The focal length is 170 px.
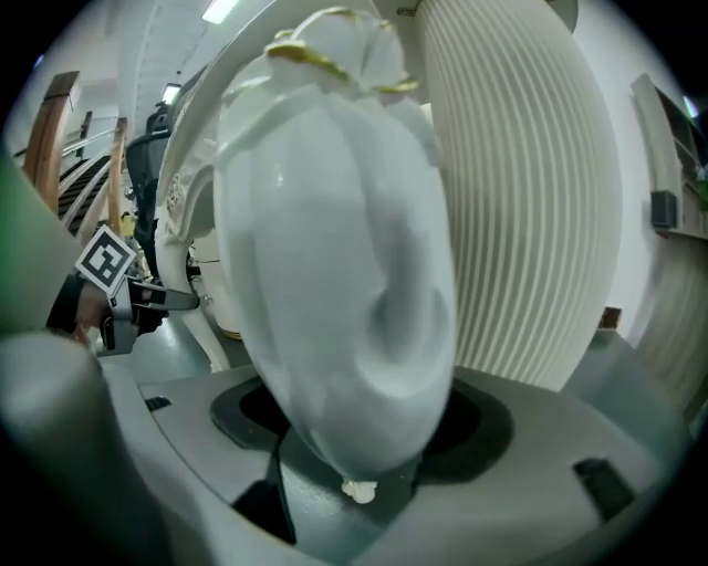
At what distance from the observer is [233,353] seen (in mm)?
392

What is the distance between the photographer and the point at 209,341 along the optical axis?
0.798ft

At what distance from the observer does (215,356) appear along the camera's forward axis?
0.821 feet
